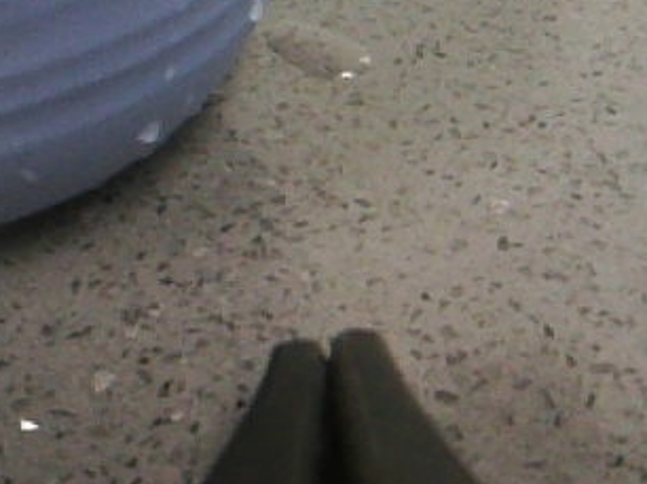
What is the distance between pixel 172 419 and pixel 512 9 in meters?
0.136

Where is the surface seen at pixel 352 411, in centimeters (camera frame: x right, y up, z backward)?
(0.3, -1.5, -9.7)

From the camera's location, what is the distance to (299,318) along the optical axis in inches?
6.78

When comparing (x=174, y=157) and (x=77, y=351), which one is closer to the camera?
(x=77, y=351)

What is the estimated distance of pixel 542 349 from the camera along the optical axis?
16.7 centimetres

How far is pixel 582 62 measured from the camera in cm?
22.6

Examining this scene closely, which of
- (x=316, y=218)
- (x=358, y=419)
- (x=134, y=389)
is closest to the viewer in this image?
(x=358, y=419)

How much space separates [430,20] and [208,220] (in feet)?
0.276

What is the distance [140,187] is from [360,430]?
0.370ft

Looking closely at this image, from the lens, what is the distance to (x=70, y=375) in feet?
0.538

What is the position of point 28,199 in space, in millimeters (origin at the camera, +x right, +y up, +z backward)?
(-48, 7, -171)

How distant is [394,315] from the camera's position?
0.173 m

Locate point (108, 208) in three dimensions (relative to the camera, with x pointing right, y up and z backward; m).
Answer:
(-0.040, 0.006, -0.192)

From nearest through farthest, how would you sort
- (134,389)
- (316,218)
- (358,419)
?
(358,419)
(134,389)
(316,218)

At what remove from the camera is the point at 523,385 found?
16.2 centimetres

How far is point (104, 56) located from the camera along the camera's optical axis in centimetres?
15.3

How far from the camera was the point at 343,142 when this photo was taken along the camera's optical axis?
0.206m

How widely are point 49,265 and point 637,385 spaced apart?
0.099 m

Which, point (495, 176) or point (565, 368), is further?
point (495, 176)

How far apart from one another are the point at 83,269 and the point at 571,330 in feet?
0.272

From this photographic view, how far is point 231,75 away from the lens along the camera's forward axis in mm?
223

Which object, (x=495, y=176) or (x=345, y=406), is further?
(x=495, y=176)

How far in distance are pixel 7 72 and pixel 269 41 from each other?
0.098 meters
